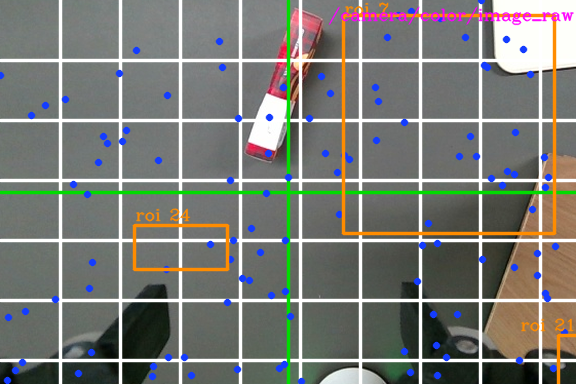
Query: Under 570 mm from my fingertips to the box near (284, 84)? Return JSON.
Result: {"value": true}
